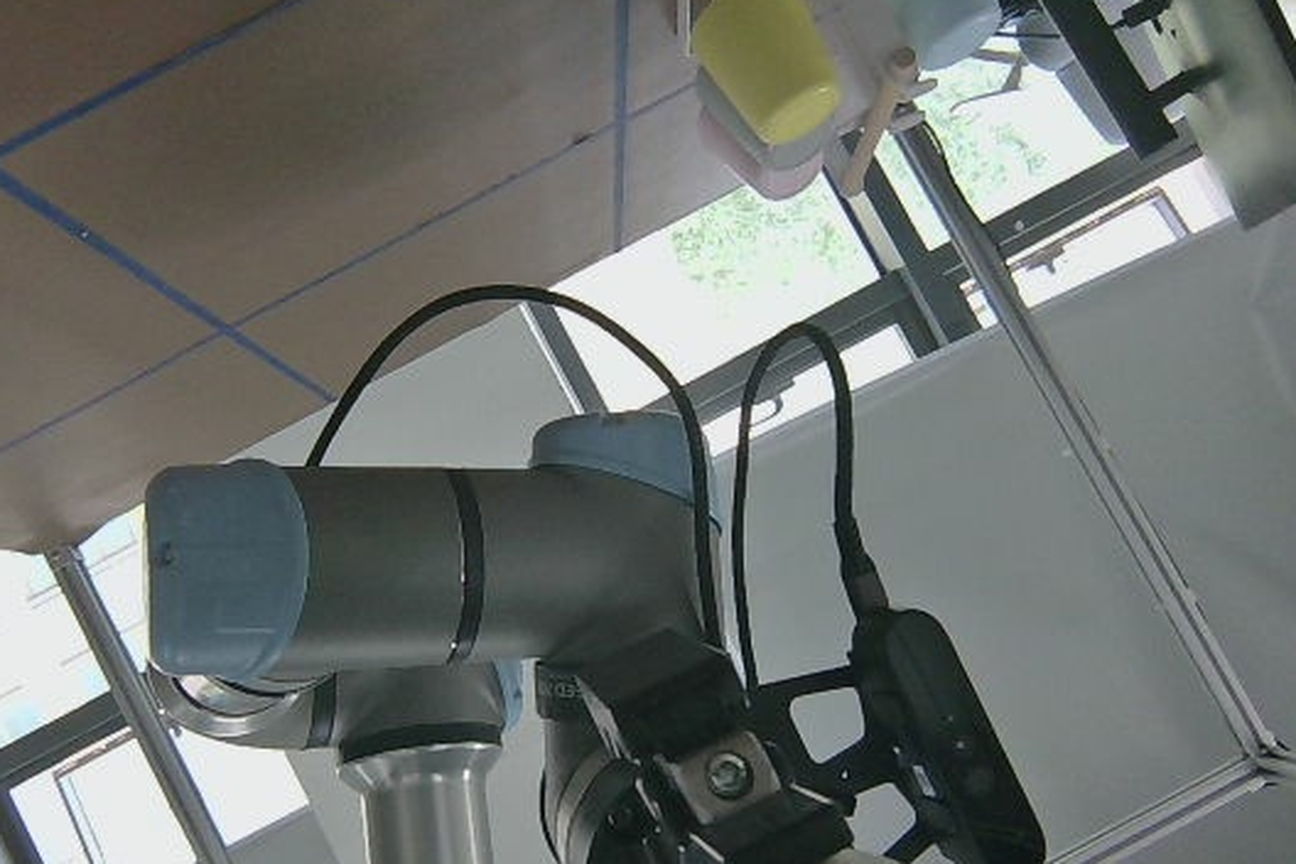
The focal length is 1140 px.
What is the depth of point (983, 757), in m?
0.346
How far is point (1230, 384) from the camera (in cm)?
274.6
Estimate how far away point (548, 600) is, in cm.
44.9
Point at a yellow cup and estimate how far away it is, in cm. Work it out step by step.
Location: (757, 40)
Endpoints: (718, 84), (817, 35)
Size in pixels = √((817 - 718)² + (84 - 35)²) = 110 px
Physical size ≈ 6.6 cm
Distance = focal length · physical size / size in pixels = 1140 · 6.6 / 110 = 68.4 cm
